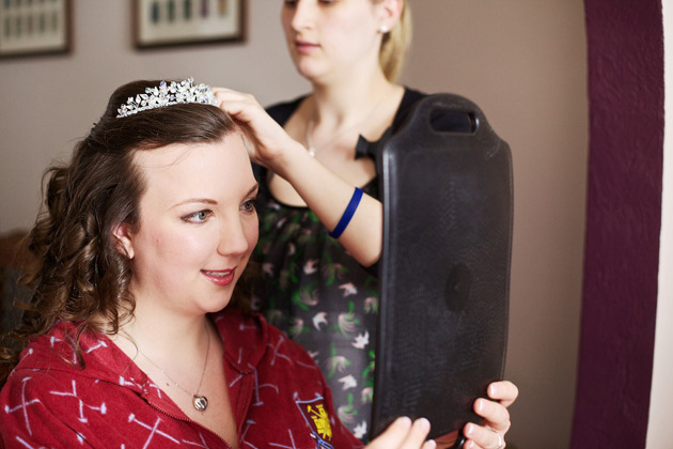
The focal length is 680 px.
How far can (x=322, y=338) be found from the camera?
5.10ft

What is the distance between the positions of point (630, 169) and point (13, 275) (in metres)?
1.58

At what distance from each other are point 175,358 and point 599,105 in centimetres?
106

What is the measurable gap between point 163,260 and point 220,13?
1838 mm

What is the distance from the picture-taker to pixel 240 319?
4.86ft

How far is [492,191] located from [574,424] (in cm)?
92

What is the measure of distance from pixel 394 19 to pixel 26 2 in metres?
2.53

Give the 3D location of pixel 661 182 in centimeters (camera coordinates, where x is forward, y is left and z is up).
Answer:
(141, -68, 9)

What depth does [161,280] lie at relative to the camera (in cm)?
119

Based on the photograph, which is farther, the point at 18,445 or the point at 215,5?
the point at 215,5

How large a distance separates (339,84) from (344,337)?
0.60 meters

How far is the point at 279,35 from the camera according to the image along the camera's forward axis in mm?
2658

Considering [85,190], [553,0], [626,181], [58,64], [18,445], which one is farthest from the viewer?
[58,64]

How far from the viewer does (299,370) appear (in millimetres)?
1449

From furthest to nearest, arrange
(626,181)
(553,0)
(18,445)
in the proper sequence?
(553,0)
(626,181)
(18,445)

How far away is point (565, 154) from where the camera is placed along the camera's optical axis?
78.1 inches

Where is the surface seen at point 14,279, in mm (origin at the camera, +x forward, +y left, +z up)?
(1814, 863, -147)

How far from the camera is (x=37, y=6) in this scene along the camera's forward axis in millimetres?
3357

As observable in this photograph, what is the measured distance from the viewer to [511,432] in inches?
82.8

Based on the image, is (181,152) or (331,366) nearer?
(181,152)

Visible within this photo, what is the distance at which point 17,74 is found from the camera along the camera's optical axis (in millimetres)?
3533

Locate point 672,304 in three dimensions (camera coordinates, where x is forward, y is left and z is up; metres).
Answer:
(1.44, -0.71, -0.17)

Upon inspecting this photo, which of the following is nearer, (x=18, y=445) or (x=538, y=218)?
(x=18, y=445)
